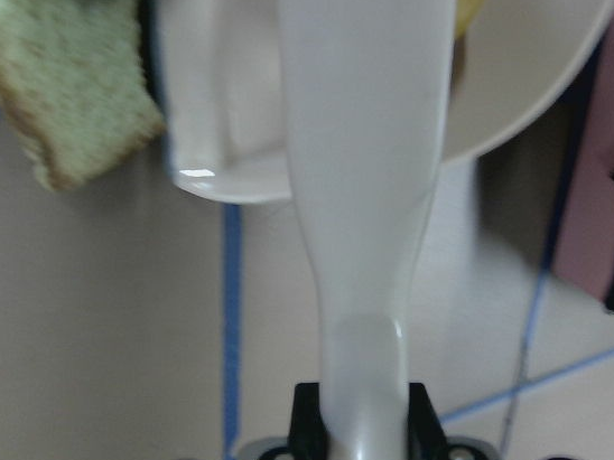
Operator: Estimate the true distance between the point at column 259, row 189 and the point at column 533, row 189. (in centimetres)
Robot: About 20.0 centimetres
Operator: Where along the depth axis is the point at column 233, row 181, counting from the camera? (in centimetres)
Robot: About 23.5 centimetres
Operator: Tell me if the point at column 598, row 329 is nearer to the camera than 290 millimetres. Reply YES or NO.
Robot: NO
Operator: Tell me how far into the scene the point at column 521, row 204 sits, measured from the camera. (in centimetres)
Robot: About 33.7 centimetres
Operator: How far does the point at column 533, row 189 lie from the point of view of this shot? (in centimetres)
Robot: About 33.8 centimetres
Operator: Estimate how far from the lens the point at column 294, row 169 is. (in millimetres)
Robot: About 146 millimetres
